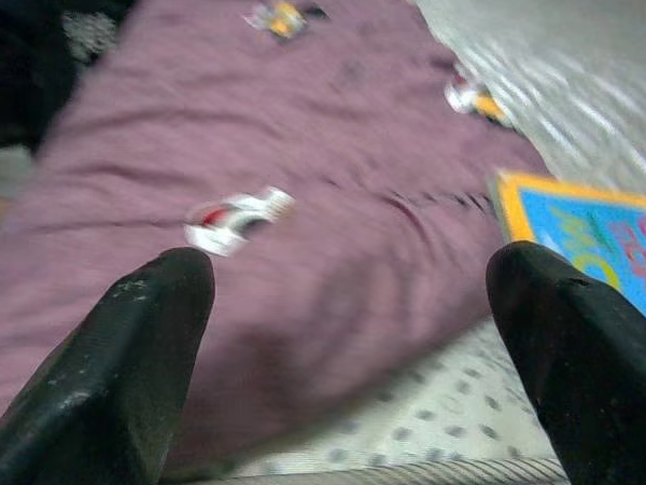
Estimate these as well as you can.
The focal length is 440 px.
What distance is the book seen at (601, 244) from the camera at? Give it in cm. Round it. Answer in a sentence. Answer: It's 30 cm away.
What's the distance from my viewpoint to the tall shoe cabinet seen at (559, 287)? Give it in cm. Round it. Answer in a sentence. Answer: No tall shoe cabinet in view, so I can't say.
